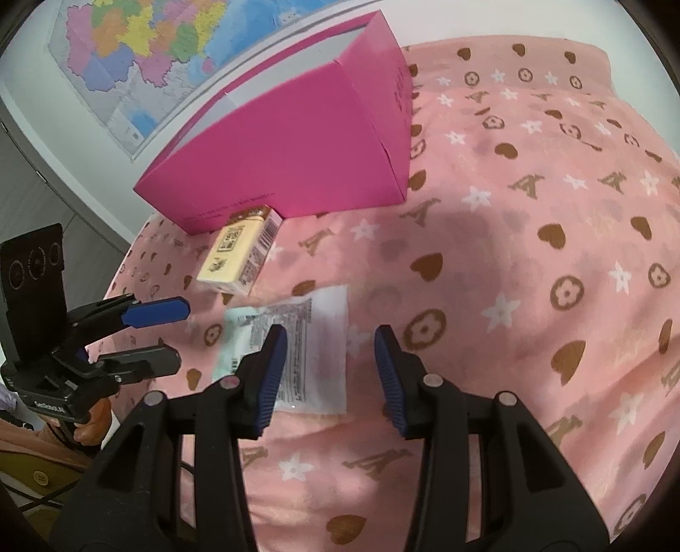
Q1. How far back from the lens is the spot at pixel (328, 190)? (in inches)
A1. 7.1

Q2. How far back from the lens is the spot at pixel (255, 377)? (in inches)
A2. 3.2

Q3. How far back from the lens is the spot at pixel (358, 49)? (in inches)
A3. 4.4

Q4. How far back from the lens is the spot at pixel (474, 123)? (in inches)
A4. 7.2

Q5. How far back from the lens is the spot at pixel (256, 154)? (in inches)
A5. 6.4

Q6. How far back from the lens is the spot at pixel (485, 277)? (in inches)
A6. 4.6

